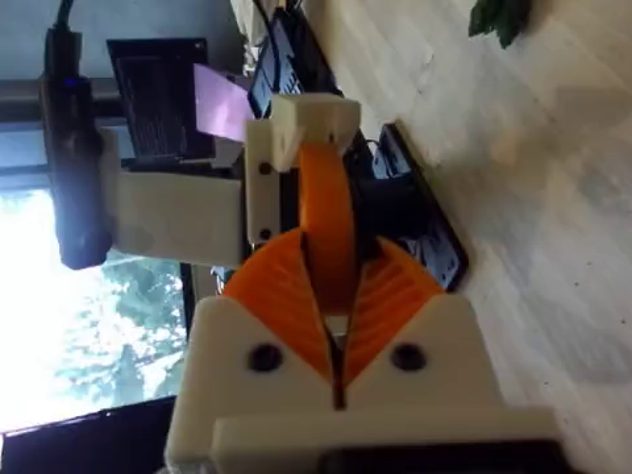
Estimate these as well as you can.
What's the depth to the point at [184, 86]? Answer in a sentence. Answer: The distance between the lens and the point at [184, 86] is 215.8 cm.
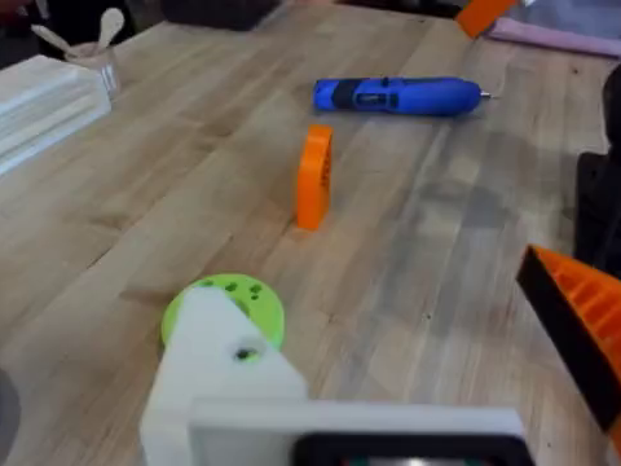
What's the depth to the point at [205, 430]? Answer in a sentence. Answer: The distance between the lens and the point at [205, 430] is 8.5 cm.
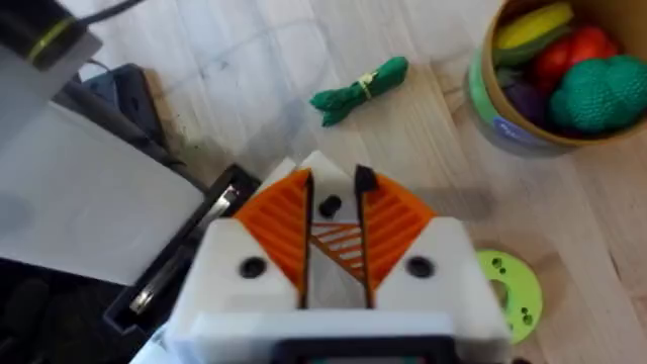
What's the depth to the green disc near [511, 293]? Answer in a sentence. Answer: The distance between the lens and the green disc near [511, 293] is 35.0 cm.
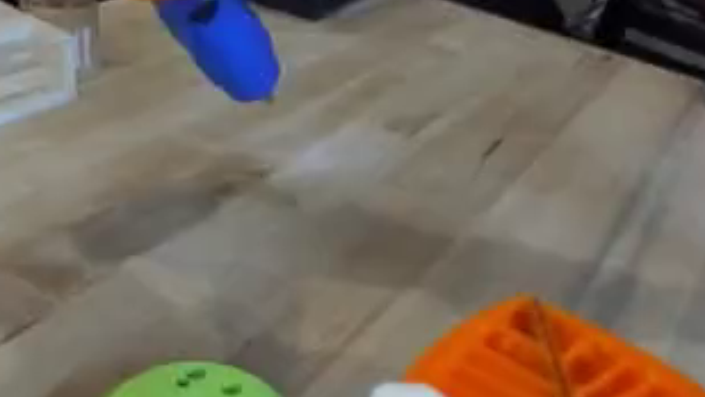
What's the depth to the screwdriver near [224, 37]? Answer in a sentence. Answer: The distance between the lens and the screwdriver near [224, 37] is 41.4 cm.
